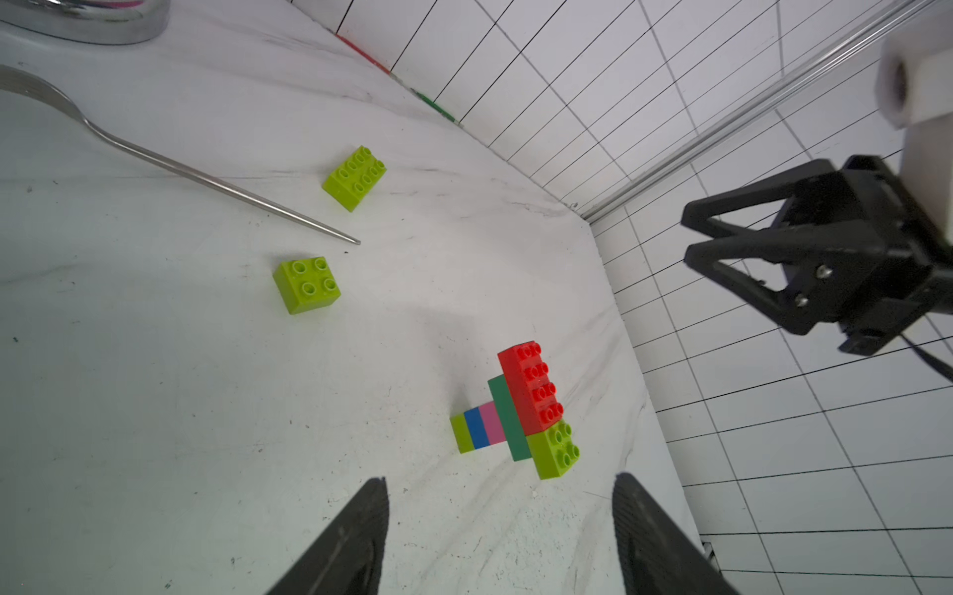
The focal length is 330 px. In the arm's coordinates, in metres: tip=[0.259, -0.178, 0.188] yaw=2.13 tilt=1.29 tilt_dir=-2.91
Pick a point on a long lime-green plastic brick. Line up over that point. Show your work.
Long lime-green plastic brick: pixel (554, 451)
Going straight down, the gripper lands at: (265, 535)
Gap right in the picture ≈ 0.147 m
Gap up in the picture ≈ 0.053 m
Picture right, in the arm's axes = (cos(yaw), sin(yaw)) = (cos(2.13), sin(2.13)) = (-0.531, 0.848)
Picture up, in the arm's axes = (-sin(yaw), cos(yaw)) = (-0.848, -0.531)
Move = gap right · picture right + gap up · picture up = 0.147 · (-0.531, 0.848) + 0.053 · (-0.848, -0.531) = (-0.123, 0.097) m
New position = tip + move = (0.259, -0.178) + (-0.123, 0.097) = (0.136, -0.081) m
Distance to move = √((-0.123)² + 0.097²) = 0.157 m
Already lined up (within 0.02 m)? 0.157 ≥ 0.02, so no
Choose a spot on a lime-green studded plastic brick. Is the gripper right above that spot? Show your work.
Lime-green studded plastic brick: pixel (352, 180)
Going straight down, the gripper lands at: (265, 535)
Gap right in the picture ≈ -0.035 m (measured in the arm's xy plane; from this camera angle, the point appears right of the landing spot)
Gap up in the picture ≈ 0.261 m
Picture right, in the arm's axes = (cos(yaw), sin(yaw)) = (cos(2.13), sin(2.13)) = (-0.531, 0.848)
Picture up, in the arm's axes = (-sin(yaw), cos(yaw)) = (-0.848, -0.531)
Move = gap right · picture right + gap up · picture up = -0.035 · (-0.531, 0.848) + 0.261 · (-0.848, -0.531) = (-0.203, -0.168) m
New position = tip + move = (0.259, -0.178) + (-0.203, -0.168) = (0.056, -0.346) m
Distance to move = √((-0.203)² + (-0.168)²) = 0.264 m
Lined up (within 0.02 m)? 0.264 ≥ 0.02, so no
